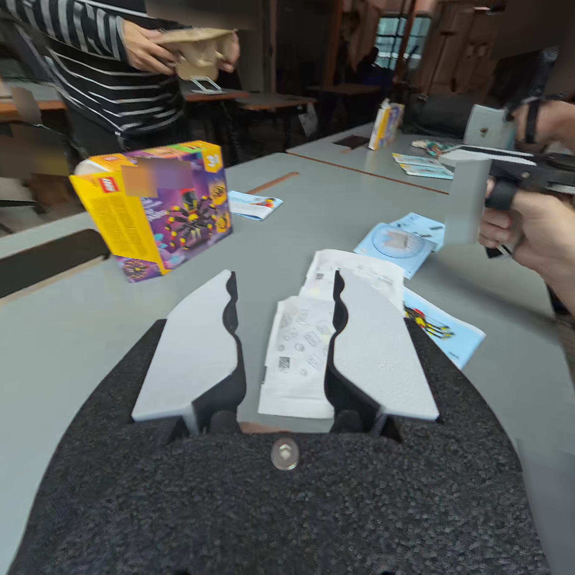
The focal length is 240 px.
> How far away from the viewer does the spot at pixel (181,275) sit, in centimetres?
35.1
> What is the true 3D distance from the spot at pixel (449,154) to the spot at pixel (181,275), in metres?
0.384
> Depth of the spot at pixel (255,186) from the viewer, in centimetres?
62.2
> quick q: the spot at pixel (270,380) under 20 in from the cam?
yes
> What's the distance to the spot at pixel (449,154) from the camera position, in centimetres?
29.2
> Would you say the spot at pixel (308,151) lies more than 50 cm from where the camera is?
yes
